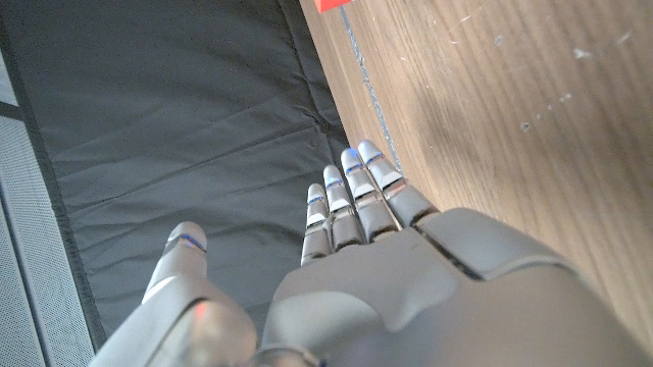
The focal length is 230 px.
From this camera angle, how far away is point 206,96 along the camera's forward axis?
619 mm

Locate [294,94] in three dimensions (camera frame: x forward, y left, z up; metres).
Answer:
(0.605, 0.073, 0.233)

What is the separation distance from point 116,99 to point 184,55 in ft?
0.72

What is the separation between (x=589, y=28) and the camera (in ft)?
0.28

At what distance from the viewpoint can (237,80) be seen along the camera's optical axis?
24.21 inches

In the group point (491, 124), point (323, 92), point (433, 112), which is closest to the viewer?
point (491, 124)

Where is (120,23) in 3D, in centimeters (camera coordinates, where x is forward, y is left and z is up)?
(63.3, 56.0, 42.4)

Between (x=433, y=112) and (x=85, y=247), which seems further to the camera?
(x=85, y=247)

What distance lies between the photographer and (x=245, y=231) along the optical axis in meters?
0.61

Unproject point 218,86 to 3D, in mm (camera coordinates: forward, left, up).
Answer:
(618, 279, 258)

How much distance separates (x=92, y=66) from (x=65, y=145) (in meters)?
0.22

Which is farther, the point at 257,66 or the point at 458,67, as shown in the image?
the point at 257,66

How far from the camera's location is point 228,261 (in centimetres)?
61.4

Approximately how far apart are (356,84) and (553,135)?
0.960 feet

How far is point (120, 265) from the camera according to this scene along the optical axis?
631 millimetres

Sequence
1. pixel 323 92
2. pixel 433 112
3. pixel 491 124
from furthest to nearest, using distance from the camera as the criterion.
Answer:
pixel 323 92
pixel 433 112
pixel 491 124

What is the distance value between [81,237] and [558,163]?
0.96 meters

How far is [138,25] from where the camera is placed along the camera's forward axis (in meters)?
0.63

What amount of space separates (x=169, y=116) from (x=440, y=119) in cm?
68.8

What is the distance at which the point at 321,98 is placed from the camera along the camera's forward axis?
1.963 ft

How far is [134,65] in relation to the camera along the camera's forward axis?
2.069 ft

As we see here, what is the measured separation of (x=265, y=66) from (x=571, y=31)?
62.8cm
